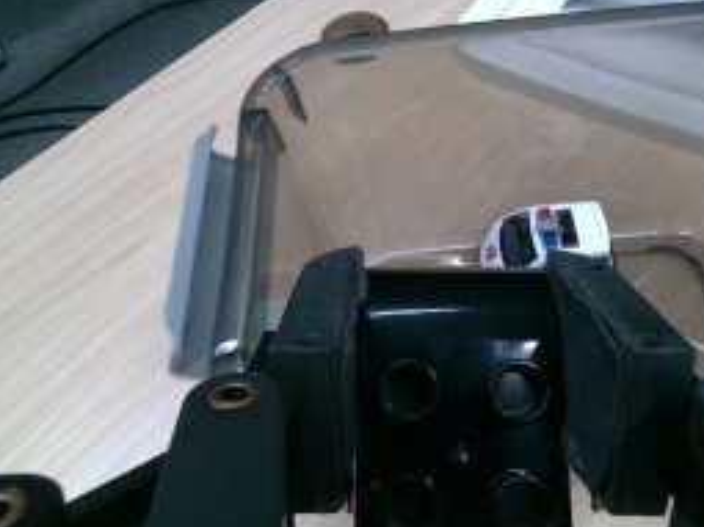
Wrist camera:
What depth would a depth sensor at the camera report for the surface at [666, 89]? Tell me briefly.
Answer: Around 242 mm.
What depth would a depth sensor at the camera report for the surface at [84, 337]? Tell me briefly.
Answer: Around 335 mm.
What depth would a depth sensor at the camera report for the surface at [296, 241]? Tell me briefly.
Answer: Around 238 mm.
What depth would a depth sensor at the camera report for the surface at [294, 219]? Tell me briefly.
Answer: Around 238 mm.
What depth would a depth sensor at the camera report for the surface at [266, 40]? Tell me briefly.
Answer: Around 445 mm.
